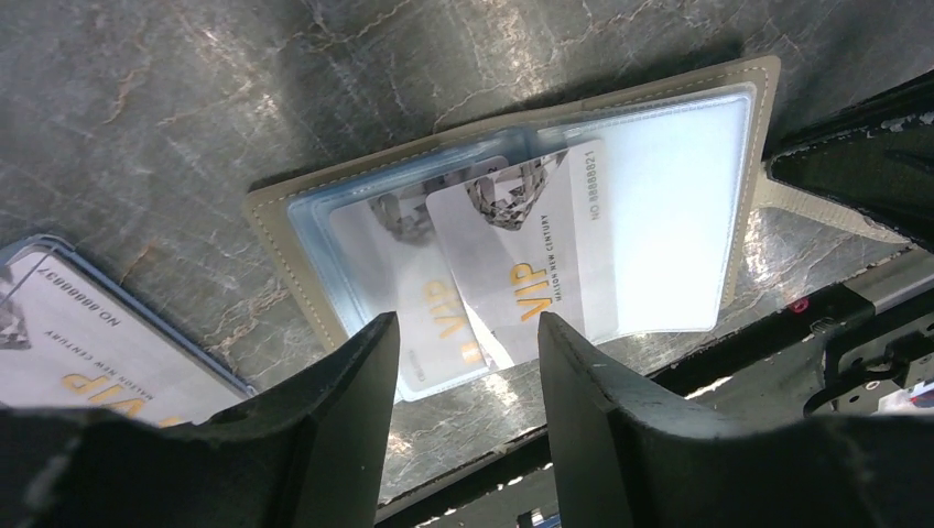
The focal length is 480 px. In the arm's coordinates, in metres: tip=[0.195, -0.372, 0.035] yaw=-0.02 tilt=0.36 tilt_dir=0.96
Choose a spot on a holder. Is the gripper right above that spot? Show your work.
Holder: pixel (275, 237)
Where the gripper would land: (459, 295)
Error right in the image ≈ -0.055 m
Error up in the image ≈ 0.024 m
Image right, in the arm's axes = (cos(yaw), sin(yaw)) = (cos(-0.02), sin(-0.02)) = (1.000, -0.020)
Image up, in the arm's axes = (-sin(yaw), cos(yaw)) = (0.020, 1.000)
Move = error right * image right + error up * image up = -0.055 * (1.000, -0.020) + 0.024 * (0.020, 1.000) = (-0.055, 0.025) m
Goal = tip + move = (0.195, -0.372) + (-0.055, 0.025) = (0.140, -0.347) m
Length of the move = sqrt((-0.055)^2 + 0.025^2) = 0.060 m
Lined up (within 0.02 m)? 0.060 >= 0.02, so no
